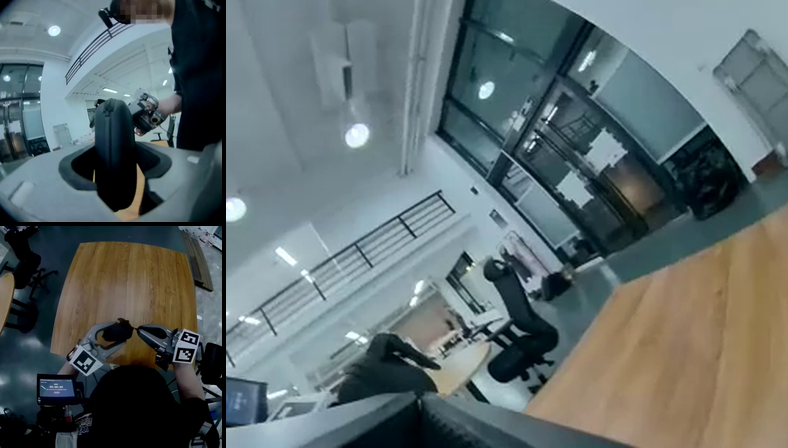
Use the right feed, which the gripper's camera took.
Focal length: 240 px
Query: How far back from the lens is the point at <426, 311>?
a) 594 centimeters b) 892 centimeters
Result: a
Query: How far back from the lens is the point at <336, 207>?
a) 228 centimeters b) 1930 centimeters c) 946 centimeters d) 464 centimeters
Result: d
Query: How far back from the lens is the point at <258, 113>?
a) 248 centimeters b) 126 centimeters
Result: a
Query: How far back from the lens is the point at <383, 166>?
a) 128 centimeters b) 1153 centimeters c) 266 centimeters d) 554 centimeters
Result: d
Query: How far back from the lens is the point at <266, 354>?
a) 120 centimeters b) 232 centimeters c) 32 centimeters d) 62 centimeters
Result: b
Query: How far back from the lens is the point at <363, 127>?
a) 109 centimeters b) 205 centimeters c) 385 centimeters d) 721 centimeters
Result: c
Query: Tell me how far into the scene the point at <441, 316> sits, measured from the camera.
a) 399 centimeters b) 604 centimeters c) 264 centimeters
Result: b
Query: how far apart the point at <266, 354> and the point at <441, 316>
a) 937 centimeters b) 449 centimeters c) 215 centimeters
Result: b
